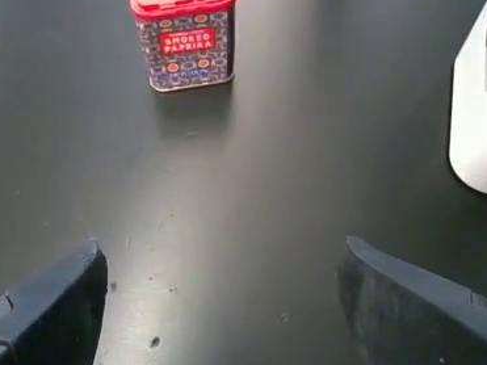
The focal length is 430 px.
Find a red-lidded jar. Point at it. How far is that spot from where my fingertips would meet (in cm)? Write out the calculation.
Where the fingertips would meet: at (220, 262), depth ≈ 11.0 cm
Red-lidded jar: at (184, 19), depth ≈ 26.6 cm
Ahead = object depth - fingertip depth = 26.6 - 11.0 = 15.6 cm
Right of the fingertips ≈ -0.8 cm
Down from the fingertips ≈ -12.5 cm
Total distance = sqrt(ahead^2 + right^2 + down^2) = sqrt(15.6^2 + (-0.8)^2 + (-12.5)^2) = 20.0 cm
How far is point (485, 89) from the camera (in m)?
0.245
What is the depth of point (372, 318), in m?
0.089
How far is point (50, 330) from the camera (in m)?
0.069
